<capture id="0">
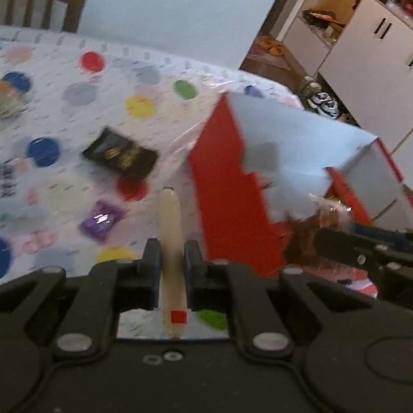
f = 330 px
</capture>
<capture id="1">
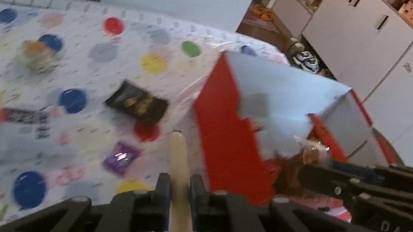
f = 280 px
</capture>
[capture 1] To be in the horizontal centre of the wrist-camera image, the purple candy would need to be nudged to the right.
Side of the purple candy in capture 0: left.
